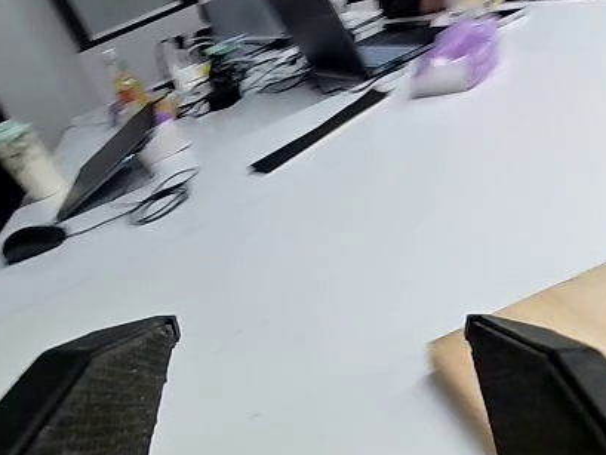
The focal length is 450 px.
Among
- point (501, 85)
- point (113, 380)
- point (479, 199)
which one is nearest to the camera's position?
point (113, 380)

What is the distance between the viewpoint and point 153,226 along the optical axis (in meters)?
0.630

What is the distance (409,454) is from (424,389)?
0.145 feet

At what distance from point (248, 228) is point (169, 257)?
10.0 cm

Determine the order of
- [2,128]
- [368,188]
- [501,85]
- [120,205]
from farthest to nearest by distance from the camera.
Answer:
[2,128] → [120,205] → [501,85] → [368,188]

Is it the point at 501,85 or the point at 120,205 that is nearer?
the point at 501,85

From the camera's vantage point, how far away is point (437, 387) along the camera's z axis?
25.4 cm

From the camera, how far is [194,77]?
1378mm

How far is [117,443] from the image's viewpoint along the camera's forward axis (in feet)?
0.229

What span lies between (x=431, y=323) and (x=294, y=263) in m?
0.162

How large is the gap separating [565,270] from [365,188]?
24.4cm

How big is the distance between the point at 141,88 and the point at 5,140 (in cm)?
32.1

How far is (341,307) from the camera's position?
1.140 ft

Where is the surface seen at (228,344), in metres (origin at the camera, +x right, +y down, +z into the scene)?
(-0.060, 0.094, 0.352)

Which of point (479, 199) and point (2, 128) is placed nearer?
point (479, 199)

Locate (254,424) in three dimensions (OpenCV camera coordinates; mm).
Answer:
(-32, 126, 273)

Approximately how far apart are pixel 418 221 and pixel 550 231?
0.360ft

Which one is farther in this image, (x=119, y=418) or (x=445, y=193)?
(x=445, y=193)

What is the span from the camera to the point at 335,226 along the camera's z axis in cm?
46.3

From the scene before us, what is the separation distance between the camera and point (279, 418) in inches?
10.68

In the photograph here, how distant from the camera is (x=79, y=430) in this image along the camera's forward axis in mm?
61

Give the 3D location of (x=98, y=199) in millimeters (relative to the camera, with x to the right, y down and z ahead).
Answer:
(-371, -48, 838)

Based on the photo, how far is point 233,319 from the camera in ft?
1.249
